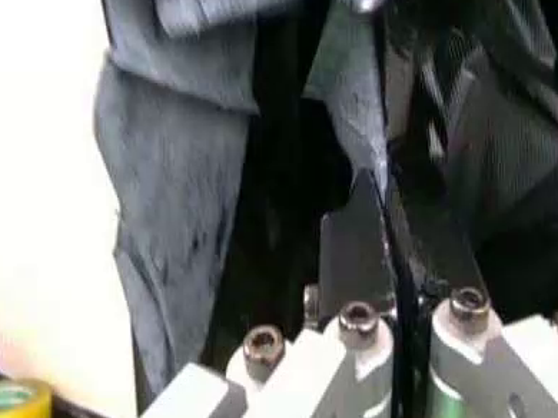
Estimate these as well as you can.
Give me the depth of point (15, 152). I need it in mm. 533mm.
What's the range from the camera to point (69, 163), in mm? 495mm.
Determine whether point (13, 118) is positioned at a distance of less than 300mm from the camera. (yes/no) No.
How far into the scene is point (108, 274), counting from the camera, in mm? 526mm.
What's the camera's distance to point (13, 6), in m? 0.459m.
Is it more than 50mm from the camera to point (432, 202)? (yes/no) Yes.
